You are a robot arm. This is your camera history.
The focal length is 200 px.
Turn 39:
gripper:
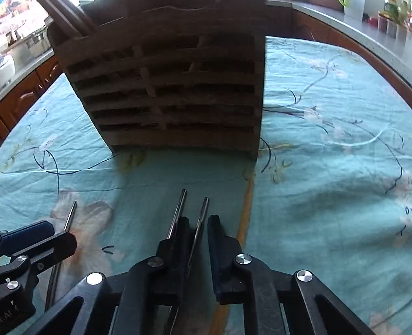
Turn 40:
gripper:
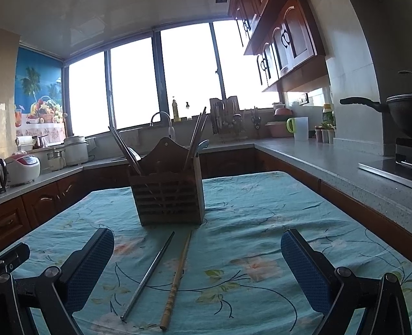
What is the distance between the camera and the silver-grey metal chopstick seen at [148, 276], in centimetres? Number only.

24.3

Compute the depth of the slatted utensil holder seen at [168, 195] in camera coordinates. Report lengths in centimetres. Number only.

40.1

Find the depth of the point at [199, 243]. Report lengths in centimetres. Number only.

32.8

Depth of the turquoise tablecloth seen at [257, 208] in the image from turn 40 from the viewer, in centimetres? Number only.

43.5

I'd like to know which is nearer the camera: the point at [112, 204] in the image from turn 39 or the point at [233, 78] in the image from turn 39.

point at [233, 78] in the image from turn 39

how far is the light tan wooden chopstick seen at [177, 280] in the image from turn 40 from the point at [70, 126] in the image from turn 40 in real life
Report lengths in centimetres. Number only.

264.1

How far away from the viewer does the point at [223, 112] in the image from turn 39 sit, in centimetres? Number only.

12.7

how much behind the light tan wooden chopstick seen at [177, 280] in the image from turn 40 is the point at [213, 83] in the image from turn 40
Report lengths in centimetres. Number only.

180.8

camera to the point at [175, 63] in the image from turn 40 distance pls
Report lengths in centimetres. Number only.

202.2

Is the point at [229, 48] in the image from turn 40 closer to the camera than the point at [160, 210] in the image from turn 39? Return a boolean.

False

